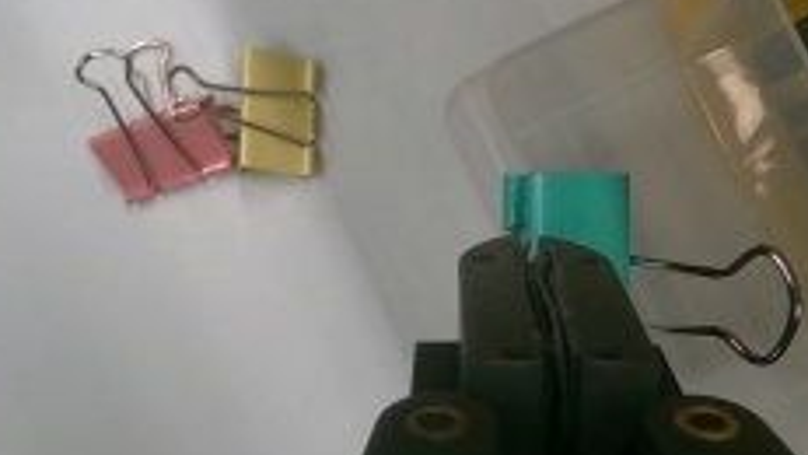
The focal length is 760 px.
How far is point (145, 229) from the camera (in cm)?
27.6
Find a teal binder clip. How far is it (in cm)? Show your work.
Position in the image: (568, 204)
Endpoints: (508, 229), (627, 229)
Size in the image = 627 - 508 = 119 px
Physical size ≈ 2.1 cm
Depth = focal length × physical size / size in the image = 760 × 2.1 / 119 = 13.4 cm
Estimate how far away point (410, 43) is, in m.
0.275
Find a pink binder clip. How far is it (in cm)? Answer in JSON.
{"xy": [162, 152], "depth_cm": 26.1}
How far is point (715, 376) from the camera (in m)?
0.267
